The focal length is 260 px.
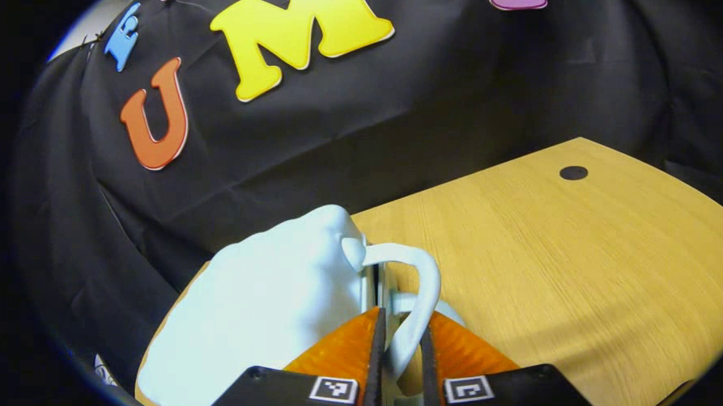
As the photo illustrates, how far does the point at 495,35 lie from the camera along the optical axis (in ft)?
1.083

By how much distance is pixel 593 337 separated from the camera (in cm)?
12.5

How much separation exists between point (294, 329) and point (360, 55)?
0.461 m

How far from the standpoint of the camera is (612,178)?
0.268 m

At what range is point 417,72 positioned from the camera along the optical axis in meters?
0.391

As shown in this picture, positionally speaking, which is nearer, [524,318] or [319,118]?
[524,318]

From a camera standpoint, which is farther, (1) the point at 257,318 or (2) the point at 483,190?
(2) the point at 483,190

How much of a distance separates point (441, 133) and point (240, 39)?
487mm

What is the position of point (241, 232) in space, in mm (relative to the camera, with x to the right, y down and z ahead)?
(-306, 83, 598)

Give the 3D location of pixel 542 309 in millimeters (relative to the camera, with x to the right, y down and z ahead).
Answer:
(171, 122, 186)

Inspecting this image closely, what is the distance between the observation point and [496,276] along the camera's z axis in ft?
0.831

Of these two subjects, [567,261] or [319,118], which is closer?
[567,261]

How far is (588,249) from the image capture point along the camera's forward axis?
208 mm

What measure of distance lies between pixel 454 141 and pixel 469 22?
0.899ft

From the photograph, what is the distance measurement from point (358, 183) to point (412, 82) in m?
0.243

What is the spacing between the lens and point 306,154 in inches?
19.13

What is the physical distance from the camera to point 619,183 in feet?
0.815
